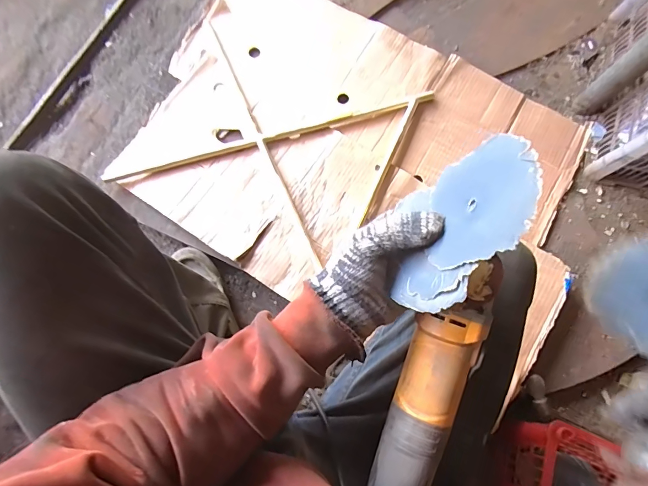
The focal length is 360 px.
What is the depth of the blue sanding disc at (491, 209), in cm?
25.6
